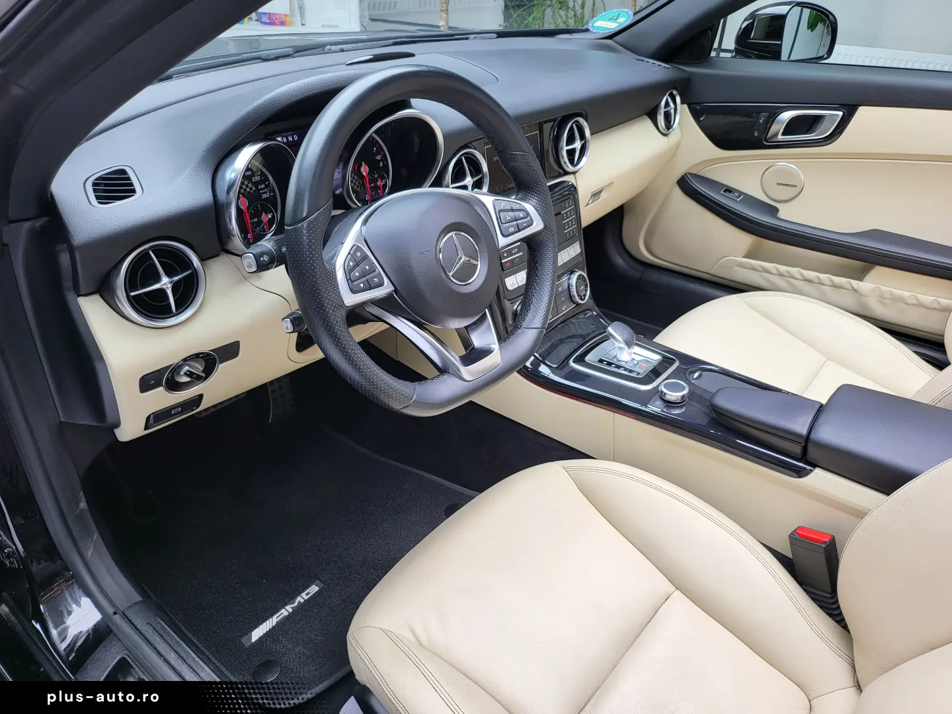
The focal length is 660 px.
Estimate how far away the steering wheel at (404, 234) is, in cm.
73.9
